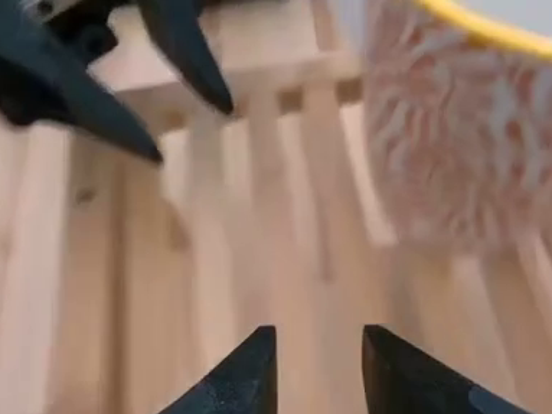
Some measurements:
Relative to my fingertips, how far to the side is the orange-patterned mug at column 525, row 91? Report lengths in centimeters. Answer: The horizontal offset in the image from the tool tip to the orange-patterned mug at column 525, row 91 is 3.5 centimeters right.
